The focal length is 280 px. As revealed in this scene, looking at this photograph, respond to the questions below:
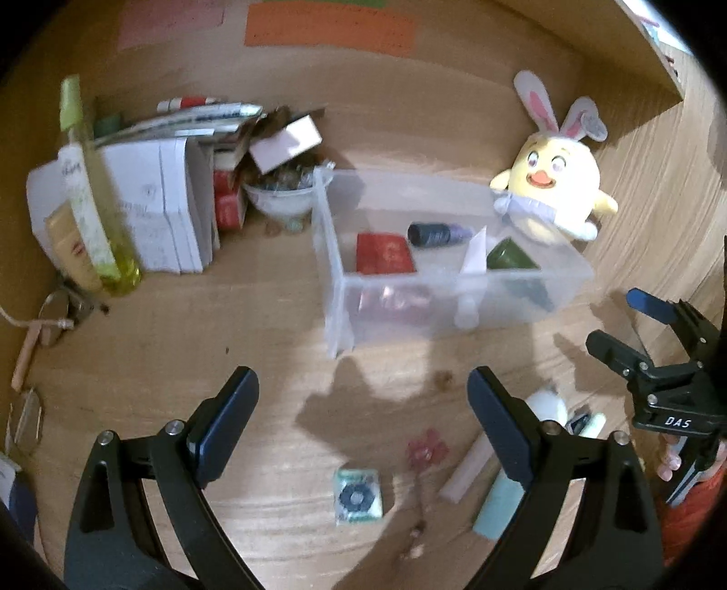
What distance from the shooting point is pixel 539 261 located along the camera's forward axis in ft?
0.933

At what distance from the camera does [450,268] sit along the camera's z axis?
294 mm

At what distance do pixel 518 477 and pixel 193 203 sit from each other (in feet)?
0.870

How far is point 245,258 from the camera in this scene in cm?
26.5

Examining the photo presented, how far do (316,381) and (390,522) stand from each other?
4.24 inches

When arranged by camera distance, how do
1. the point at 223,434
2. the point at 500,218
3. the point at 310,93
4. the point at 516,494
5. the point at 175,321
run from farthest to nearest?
the point at 500,218
the point at 310,93
the point at 175,321
the point at 516,494
the point at 223,434

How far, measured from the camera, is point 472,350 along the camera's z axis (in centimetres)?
22.2

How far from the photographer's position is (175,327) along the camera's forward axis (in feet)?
0.636

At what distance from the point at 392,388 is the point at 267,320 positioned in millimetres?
111

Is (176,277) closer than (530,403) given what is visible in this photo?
No

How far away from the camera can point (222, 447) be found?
69 mm

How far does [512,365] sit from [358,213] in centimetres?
21.8

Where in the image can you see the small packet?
(357, 496)

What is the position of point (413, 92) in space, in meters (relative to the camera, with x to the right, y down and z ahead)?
(0.067, -0.268, 0.297)

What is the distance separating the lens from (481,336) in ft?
0.763

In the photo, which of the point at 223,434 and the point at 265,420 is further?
the point at 265,420

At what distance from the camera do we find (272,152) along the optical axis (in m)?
0.253

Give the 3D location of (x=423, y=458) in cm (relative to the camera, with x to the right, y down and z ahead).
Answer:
(3.8, 10.3, 15.1)
